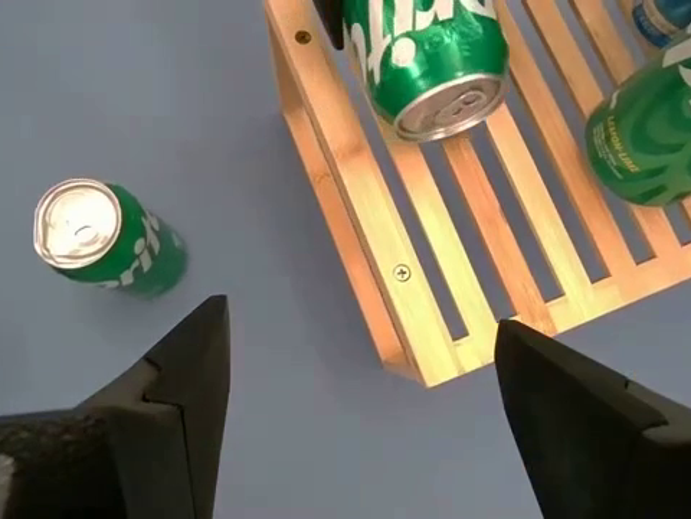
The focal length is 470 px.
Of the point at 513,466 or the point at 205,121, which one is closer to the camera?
the point at 513,466

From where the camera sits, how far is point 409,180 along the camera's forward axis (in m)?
0.24

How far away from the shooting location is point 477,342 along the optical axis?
8.94 inches

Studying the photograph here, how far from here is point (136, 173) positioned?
39.7 centimetres

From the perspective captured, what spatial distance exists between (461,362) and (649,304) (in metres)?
0.27

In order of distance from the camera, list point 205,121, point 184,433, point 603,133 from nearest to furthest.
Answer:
point 184,433, point 603,133, point 205,121

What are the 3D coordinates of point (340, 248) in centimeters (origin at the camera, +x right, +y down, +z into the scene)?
(-0.4, -0.9, 39.0)

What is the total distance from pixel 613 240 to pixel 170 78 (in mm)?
377

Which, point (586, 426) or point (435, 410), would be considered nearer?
point (586, 426)

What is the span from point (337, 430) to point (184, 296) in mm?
163

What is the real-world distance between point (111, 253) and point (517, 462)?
1.086 ft

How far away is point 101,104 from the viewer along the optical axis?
40.9 cm

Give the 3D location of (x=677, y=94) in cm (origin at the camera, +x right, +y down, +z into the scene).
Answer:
(12.7, -6.3, 17.8)

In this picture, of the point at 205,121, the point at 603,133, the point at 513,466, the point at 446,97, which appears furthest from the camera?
the point at 205,121

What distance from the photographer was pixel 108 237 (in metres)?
0.27

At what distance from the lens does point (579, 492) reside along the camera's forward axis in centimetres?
7.6

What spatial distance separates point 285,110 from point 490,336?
0.893ft

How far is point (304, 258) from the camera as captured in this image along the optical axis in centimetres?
39.0

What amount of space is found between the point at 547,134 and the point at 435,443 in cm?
24.2

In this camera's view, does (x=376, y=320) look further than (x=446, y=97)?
Yes

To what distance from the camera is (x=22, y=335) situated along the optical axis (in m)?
0.37

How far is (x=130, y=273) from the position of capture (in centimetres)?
30.2

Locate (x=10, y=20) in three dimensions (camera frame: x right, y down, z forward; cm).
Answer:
(-30.9, -22.0, 42.3)
